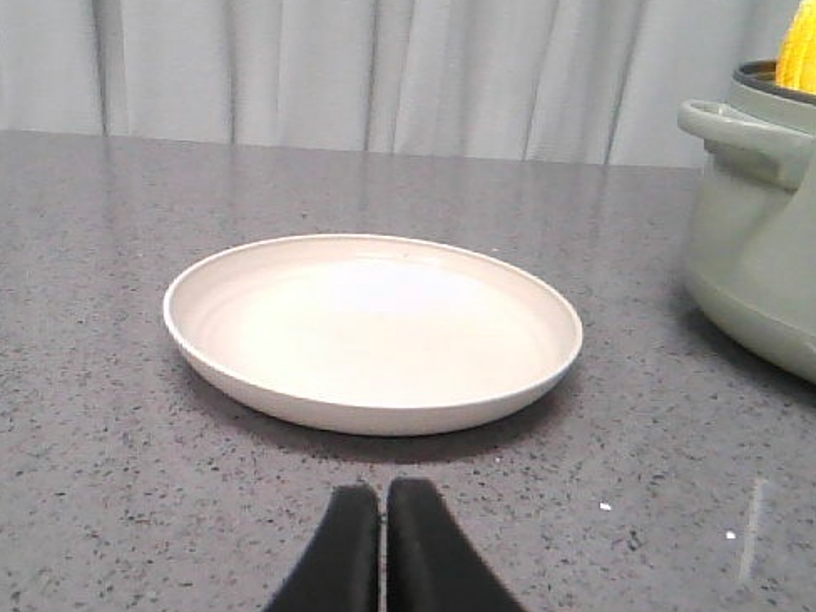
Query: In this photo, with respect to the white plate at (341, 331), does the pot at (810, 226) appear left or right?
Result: right
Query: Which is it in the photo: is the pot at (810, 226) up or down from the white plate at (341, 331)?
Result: up
